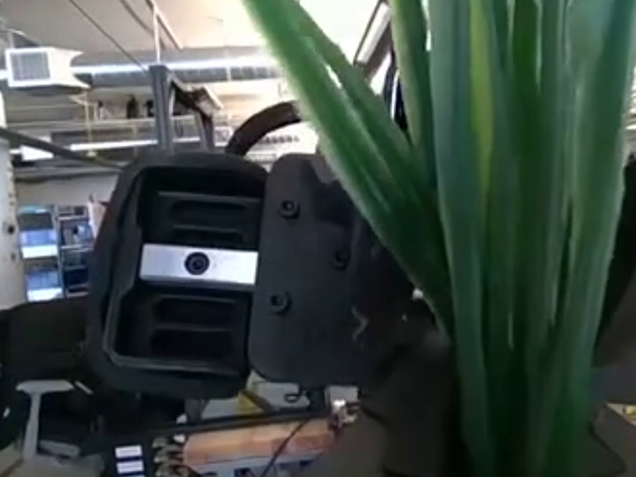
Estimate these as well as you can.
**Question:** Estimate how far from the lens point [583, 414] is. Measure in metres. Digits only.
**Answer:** 0.070

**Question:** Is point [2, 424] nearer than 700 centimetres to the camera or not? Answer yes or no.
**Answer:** yes

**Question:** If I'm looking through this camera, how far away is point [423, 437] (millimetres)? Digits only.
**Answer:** 67

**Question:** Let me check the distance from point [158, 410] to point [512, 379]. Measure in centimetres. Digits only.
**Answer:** 190.9

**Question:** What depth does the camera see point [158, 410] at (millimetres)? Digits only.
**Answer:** 1862

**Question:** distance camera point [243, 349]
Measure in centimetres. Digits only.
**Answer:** 16.0

